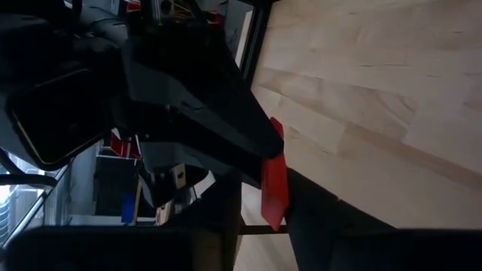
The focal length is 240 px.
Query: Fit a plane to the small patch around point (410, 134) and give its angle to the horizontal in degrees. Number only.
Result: 0
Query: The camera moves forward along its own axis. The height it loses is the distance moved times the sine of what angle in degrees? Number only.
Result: 21
